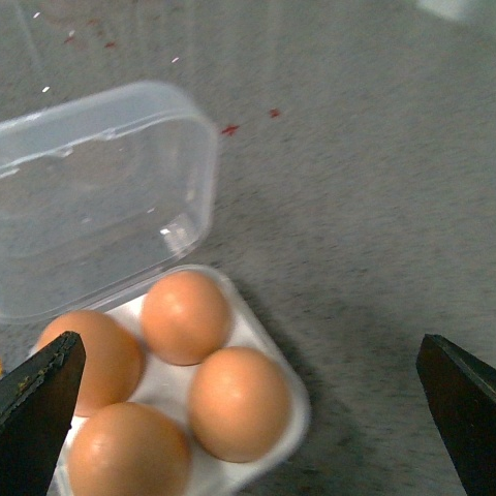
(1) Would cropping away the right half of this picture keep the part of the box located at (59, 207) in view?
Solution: yes
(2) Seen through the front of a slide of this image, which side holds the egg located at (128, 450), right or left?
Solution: left
